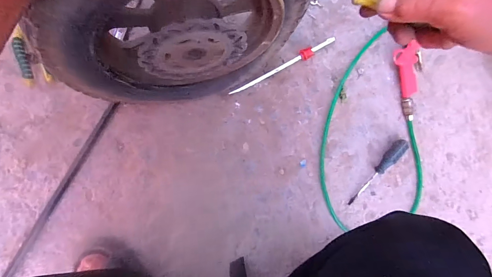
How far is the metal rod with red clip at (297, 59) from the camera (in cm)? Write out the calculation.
Opposite edges: (228, 92), (335, 39)
Actual span across the view: about 26.1 cm
Apparent span = sqrt((335 - 228)^2 + (92 - 39)^2) = 119 px
Focal length: about 260 px
Distance from the camera = focal length * actual span / apparent span = 260 * 26.1 / 119 = 57.0 cm
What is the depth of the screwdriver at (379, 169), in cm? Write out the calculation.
Opposite edges: (404, 139), (350, 205)
Actual span across the view: about 19.5 cm
Apparent span = sqrt((404 - 350)^2 + (205 - 139)^2) = 85 px
Distance from the camera = focal length * actual span / apparent span = 260 * 19.5 / 85 = 59.6 cm
